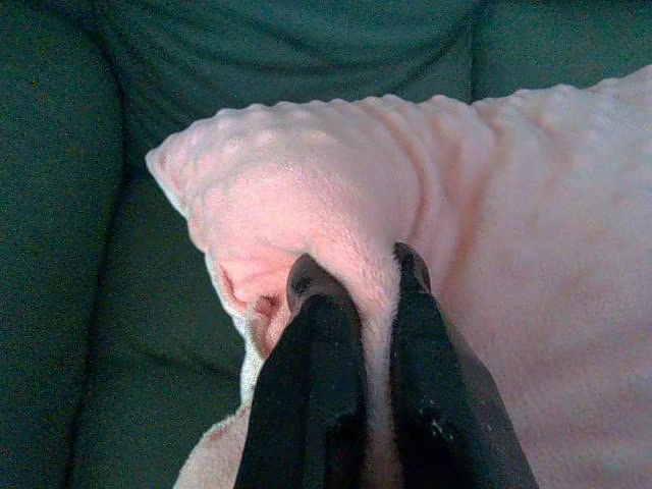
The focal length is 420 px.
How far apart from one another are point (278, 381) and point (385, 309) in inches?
0.85

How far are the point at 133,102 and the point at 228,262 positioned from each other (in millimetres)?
415

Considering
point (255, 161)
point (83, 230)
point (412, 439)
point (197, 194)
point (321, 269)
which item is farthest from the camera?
point (83, 230)

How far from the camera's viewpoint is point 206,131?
0.17 m

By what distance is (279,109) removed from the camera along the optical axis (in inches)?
6.08

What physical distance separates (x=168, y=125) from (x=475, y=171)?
40.8 cm

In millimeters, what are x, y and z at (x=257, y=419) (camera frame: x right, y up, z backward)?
(-11, -25, -60)

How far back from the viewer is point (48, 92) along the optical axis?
1.205 feet

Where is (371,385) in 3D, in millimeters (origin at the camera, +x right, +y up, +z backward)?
(7, -23, -67)

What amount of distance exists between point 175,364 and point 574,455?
1.053 ft

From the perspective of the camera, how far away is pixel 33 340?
0.27 metres

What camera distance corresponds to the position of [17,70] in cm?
35.5

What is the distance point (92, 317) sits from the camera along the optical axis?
0.35 metres

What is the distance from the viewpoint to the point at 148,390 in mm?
329

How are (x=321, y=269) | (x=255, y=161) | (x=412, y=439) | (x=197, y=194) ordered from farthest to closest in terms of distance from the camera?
(x=197, y=194), (x=255, y=161), (x=321, y=269), (x=412, y=439)

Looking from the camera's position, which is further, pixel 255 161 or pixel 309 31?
pixel 309 31

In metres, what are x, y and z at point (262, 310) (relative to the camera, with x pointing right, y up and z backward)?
(-0.018, -0.018, -0.112)

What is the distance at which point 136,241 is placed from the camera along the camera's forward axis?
41.3cm

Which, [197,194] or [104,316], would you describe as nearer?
[197,194]

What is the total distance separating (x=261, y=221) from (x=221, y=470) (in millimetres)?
56

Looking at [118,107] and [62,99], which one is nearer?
[62,99]

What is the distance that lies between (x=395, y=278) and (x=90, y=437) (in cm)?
31.6

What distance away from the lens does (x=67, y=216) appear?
0.34 m
